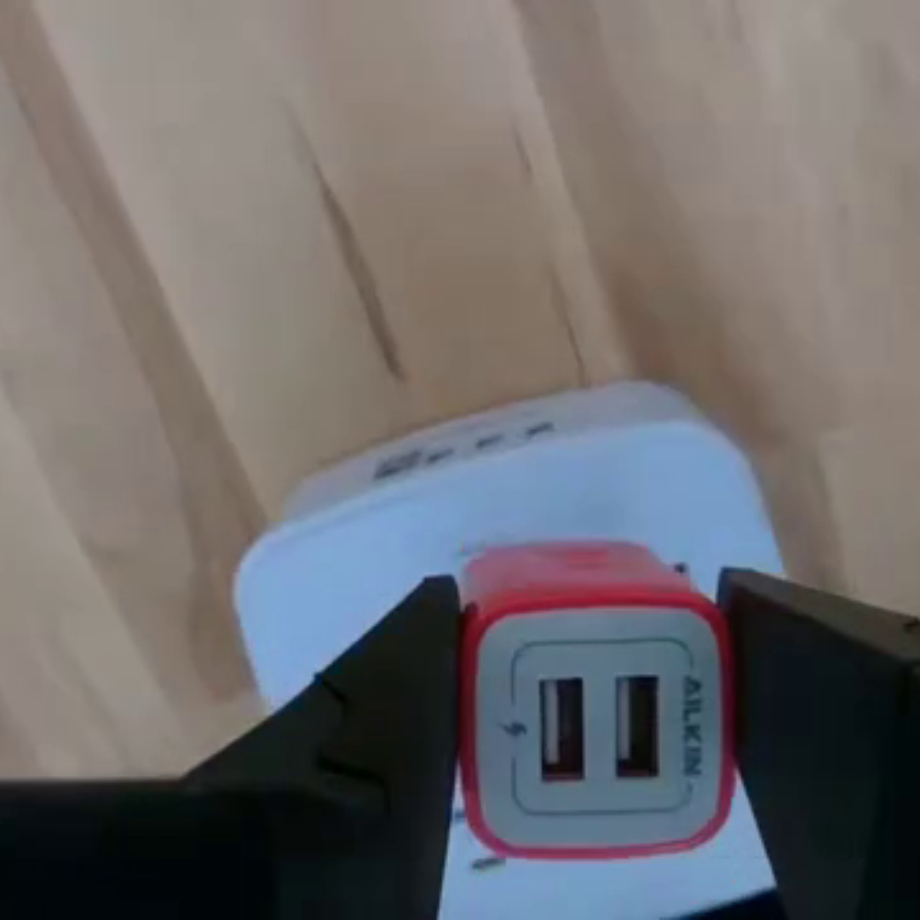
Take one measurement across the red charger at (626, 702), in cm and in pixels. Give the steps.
True size ~ 2.8 cm
Endpoints: (463, 702), (729, 702)
Size in the image = 729 - 463 = 266 px
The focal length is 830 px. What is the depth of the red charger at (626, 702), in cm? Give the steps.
Distance = focal length * true size / size in the image = 830 * 2.8 / 266 = 8.7 cm
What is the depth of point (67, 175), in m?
0.15
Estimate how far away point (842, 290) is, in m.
0.16
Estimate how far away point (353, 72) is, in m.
0.15
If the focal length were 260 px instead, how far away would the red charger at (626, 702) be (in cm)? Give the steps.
Distance = focal length * true size / size in the image = 260 * 2.8 / 266 = 2.7 cm
